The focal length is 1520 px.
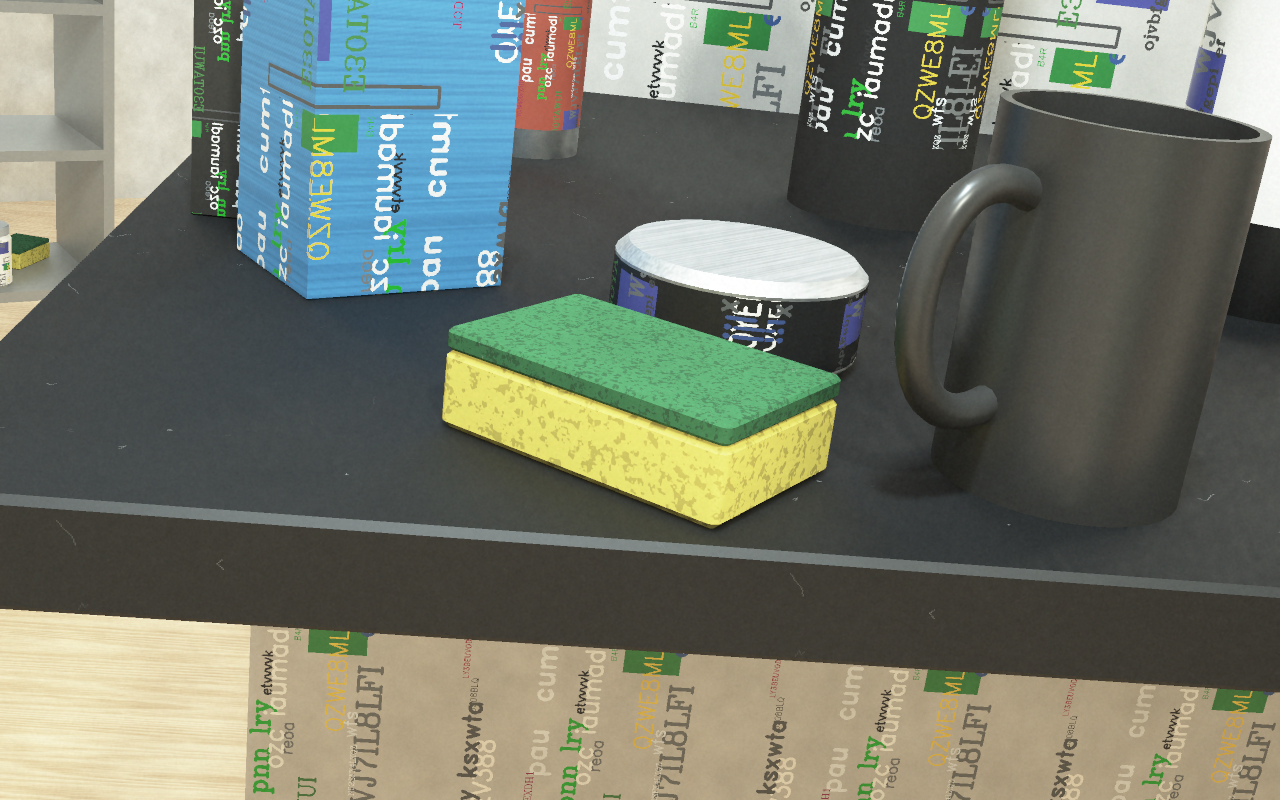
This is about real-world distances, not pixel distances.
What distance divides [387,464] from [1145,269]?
0.652ft

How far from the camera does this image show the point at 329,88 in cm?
49.2

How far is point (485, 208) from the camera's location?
541 millimetres

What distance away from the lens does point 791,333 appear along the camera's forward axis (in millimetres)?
475

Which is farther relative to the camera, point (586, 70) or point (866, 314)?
point (586, 70)

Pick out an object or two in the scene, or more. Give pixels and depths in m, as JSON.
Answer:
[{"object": "can", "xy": [746, 287], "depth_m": 0.469}]

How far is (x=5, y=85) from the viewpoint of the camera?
3.542 m

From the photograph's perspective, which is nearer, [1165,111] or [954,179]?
[1165,111]

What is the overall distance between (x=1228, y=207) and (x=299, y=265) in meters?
0.294

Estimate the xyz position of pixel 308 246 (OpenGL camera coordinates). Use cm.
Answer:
(-11.0, 5.1, -50.7)

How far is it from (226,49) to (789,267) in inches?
9.50

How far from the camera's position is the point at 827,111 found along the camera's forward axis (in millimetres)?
721

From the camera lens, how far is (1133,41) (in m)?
1.035

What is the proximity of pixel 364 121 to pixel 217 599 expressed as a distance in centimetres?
19.8

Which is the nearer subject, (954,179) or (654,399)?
(654,399)

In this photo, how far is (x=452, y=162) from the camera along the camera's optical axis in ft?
1.728

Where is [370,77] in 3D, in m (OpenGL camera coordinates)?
(-0.088, 0.106, -0.498)

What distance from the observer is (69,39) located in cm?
237.7
